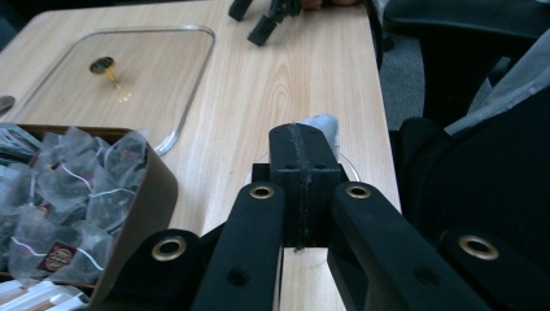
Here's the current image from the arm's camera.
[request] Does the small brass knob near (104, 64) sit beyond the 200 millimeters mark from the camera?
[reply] yes
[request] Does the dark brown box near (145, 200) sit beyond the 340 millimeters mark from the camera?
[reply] no
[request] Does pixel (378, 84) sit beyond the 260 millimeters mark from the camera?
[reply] yes
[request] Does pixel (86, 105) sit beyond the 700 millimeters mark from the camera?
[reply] no
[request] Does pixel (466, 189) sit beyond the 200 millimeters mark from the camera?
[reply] yes
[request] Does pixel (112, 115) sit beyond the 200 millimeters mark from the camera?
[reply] yes
